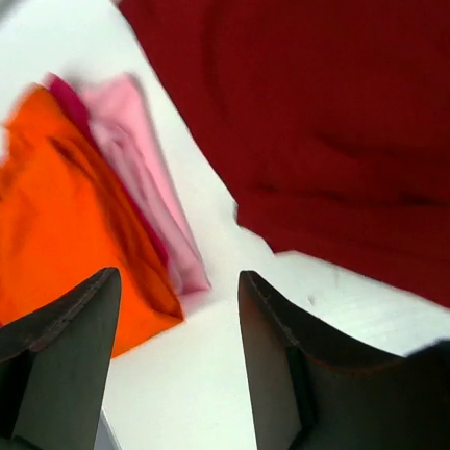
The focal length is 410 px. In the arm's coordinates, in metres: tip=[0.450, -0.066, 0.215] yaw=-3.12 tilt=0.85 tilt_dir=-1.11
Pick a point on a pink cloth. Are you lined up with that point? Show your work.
Pink cloth: at (120, 122)
Going straight down, the gripper lands at: (292, 225)
Gap right in the picture ≈ -0.155 m
Gap up in the picture ≈ 0.084 m
Picture right, in the arm's axes = (cos(yaw), sin(yaw)) = (cos(-3.12), sin(-3.12)) = (-1.000, -0.022)
Picture up, in the arm's axes = (-sin(yaw), cos(yaw)) = (0.022, -1.000)
Move = gap right × picture right + gap up × picture up = -0.155 × (-1.000, -0.022) + 0.084 × (0.022, -1.000) = (0.157, -0.081) m
New position = tip + move = (0.450, -0.066) + (0.157, -0.081) = (0.607, -0.147) m
Length of the move = √(0.157² + (-0.081)²) = 0.177 m
Lined up (within 0.02 m)? 0.177 ≥ 0.02, so no
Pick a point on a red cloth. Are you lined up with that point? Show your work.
Red cloth: at (356, 104)
Going straight down, the gripper lands at: (292, 225)
Gap right in the picture ≈ 0.043 m
Gap up in the picture ≈ 0.085 m
Picture right, in the arm's axes = (cos(yaw), sin(yaw)) = (cos(-3.12), sin(-3.12)) = (-1.000, -0.022)
Picture up, in the arm's axes = (-sin(yaw), cos(yaw)) = (0.022, -1.000)
Move = gap right × picture right + gap up × picture up = 0.043 × (-1.000, -0.022) + 0.085 × (0.022, -1.000) = (-0.041, -0.086) m
New position = tip + move = (0.450, -0.066) + (-0.041, -0.086) = (0.409, -0.152) m
Length of the move = √((-0.041)² + (-0.086)²) = 0.095 m
Lined up (within 0.02 m)? 0.095 ≥ 0.02, so no
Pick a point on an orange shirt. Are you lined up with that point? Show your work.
Orange shirt: at (53, 219)
Going straight down, the gripper lands at: (292, 225)
Gap right in the picture ≈ -0.191 m
Gap up in the picture ≈ 0.000 m
Picture right, in the arm's axes = (cos(yaw), sin(yaw)) = (cos(-3.12), sin(-3.12)) = (-1.000, -0.022)
Picture up, in the arm's axes = (-sin(yaw), cos(yaw)) = (0.022, -1.000)
Move = gap right × picture right + gap up × picture up = -0.191 × (-1.000, -0.022) + 0.000 × (0.022, -1.000) = (0.191, 0.004) m
New position = tip + move = (0.450, -0.066) + (0.191, 0.004) = (0.641, -0.062) m
Length of the move = √(0.191² + 0.004²) = 0.191 m
Lined up (within 0.02 m)? 0.191 ≥ 0.02, so no
